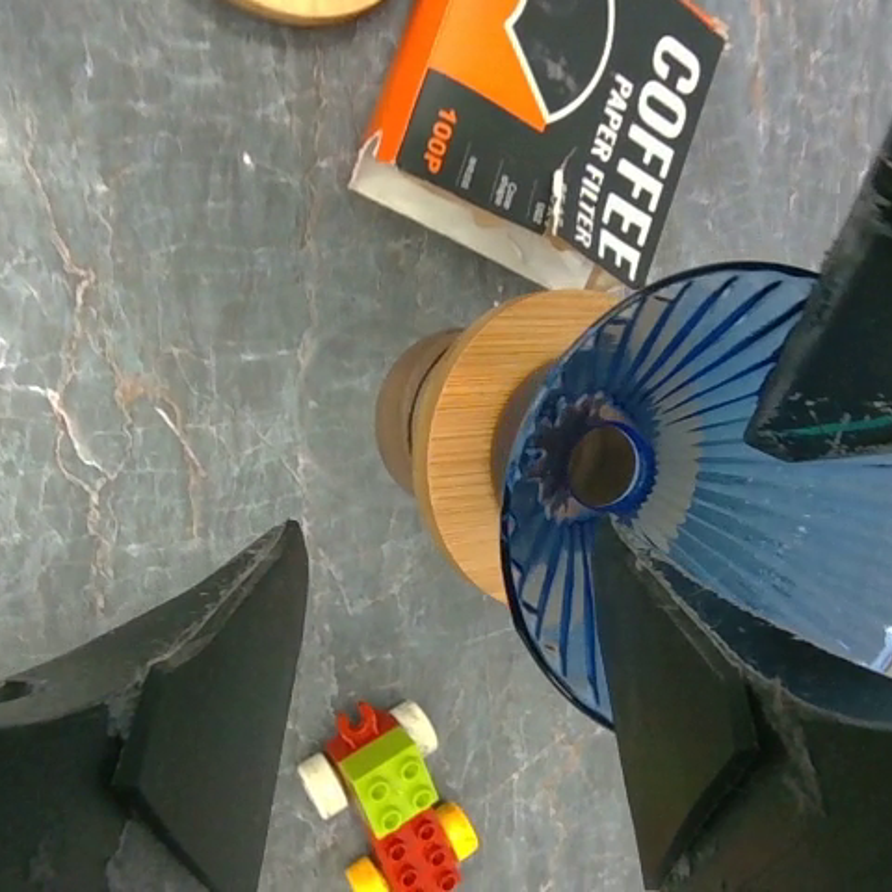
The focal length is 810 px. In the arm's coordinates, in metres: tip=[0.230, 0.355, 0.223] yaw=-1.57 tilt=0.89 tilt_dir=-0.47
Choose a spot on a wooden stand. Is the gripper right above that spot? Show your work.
Wooden stand: at (463, 456)
Going straight down, the gripper lands at: (201, 433)
Offset right in the picture ≈ 0.043 m
Offset up in the picture ≈ 0.005 m, ignoring height (the point only appears below the landing spot because of the viewpoint)
Picture right, in the arm's axes = (cos(yaw), sin(yaw)) = (cos(-1.57), sin(-1.57)) = (0.001, -1.000)
Picture up, in the arm's axes = (-sin(yaw), cos(yaw)) = (1.000, 0.001)
Move = offset right * picture right + offset up * picture up = 0.043 * (0.001, -1.000) + 0.005 * (1.000, 0.001) = (0.005, -0.043) m
Goal = tip + move = (0.230, 0.355) + (0.005, -0.043) = (0.235, 0.312) m
Length of the move = sqrt(0.005^2 + (-0.043)^2) = 0.043 m
Lined up (within 0.02 m)? 0.043 >= 0.02, so no
